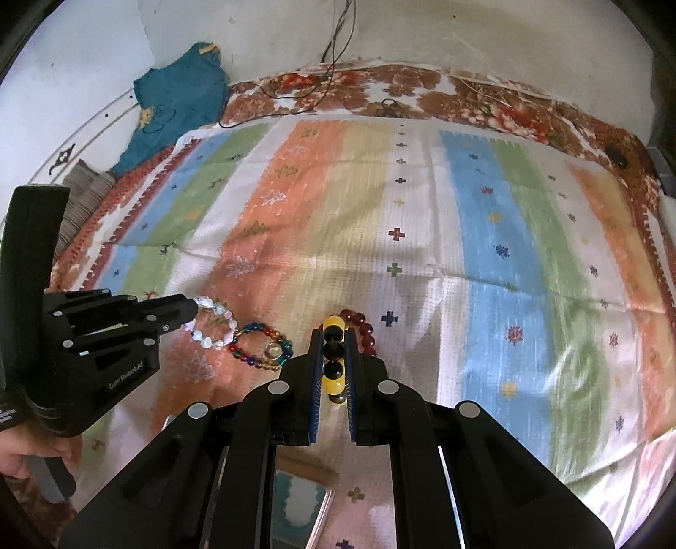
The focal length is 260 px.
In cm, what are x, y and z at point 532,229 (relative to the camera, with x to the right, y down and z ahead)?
(28.6, -6.9, 29.8)

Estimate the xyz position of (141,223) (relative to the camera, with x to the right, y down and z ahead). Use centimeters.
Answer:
(-39.5, -10.7, 40.8)

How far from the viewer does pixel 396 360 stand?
230 millimetres

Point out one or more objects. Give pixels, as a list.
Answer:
- multicoloured bracelet (261, 347)
- pale pearly bracelet (213, 323)

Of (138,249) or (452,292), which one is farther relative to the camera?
(138,249)

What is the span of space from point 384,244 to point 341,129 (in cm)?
32.9

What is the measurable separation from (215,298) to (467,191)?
0.385m

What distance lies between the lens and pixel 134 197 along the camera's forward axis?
0.485m

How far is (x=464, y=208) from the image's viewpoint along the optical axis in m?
0.326

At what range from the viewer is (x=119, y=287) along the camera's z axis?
321mm

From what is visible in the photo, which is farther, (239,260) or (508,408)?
(239,260)

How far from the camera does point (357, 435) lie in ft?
0.216

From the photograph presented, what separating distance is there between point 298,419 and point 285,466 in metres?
0.179

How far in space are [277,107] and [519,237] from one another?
673 millimetres

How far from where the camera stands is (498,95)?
0.498 metres

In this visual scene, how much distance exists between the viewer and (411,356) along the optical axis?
0.752ft

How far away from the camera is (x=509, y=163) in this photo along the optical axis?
391 millimetres

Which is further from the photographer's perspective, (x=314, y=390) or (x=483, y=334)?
(x=483, y=334)
